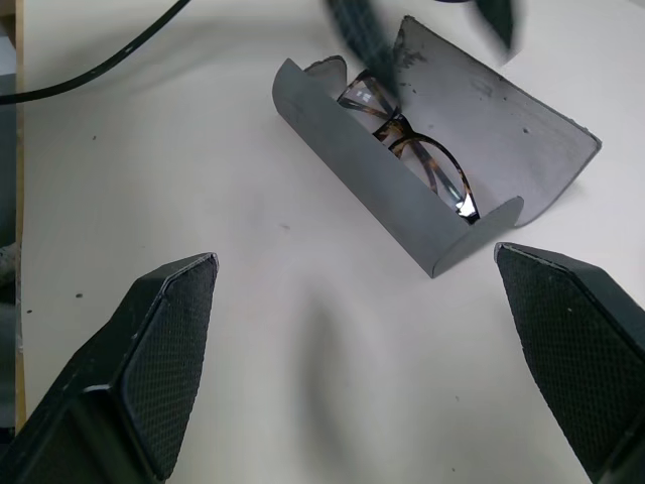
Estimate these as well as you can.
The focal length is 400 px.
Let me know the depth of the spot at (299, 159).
23.9 centimeters
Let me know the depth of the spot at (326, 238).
20.2 centimeters
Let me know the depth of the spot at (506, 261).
9.7 centimeters
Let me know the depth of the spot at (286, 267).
18.8 centimeters
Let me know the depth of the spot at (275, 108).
26.6 centimeters
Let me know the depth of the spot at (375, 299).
18.0 centimeters
